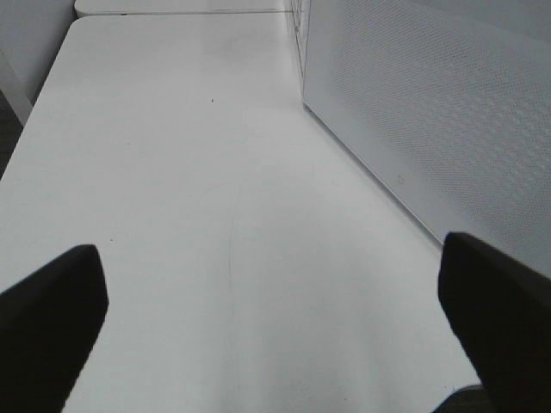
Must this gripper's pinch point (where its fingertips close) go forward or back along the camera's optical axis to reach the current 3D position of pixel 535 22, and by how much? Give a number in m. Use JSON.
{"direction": "forward", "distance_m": 0.131}

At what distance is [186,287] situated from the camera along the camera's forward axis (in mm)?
384

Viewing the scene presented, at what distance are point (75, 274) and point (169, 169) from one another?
1.254 feet

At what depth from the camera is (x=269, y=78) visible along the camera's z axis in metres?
0.587

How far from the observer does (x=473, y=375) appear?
13.38 inches

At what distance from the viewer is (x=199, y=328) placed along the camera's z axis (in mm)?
361

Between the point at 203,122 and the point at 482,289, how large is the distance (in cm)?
45.8

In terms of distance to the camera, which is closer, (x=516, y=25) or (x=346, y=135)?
(x=516, y=25)

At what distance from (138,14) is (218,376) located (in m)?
0.584

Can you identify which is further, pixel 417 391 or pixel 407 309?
pixel 407 309

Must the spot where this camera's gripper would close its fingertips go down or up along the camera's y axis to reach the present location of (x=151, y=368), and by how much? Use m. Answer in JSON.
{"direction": "down", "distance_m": 0.112}

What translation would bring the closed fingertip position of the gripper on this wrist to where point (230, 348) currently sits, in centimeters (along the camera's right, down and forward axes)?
(-3.6, 10.0, 22.9)

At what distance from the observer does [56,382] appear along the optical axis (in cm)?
9.5

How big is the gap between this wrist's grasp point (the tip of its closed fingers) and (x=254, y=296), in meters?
0.268

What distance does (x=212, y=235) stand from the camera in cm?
42.1

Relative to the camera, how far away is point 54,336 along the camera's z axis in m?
0.095

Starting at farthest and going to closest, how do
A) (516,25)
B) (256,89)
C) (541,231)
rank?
(256,89) → (541,231) → (516,25)

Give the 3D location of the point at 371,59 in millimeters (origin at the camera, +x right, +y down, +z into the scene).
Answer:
(90, -118, 393)

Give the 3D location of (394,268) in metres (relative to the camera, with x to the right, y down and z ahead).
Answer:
(0.113, 0.075, 0.400)

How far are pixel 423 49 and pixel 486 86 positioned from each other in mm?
62

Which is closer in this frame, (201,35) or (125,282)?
(125,282)

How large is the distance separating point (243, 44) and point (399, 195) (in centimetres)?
34.8

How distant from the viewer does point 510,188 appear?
12.27 inches

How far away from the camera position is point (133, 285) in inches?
15.18

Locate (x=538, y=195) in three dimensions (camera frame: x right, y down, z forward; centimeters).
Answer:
(18.1, 0.6, 29.4)

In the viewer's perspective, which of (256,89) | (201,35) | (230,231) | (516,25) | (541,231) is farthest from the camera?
(201,35)

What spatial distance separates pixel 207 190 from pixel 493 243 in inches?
10.90
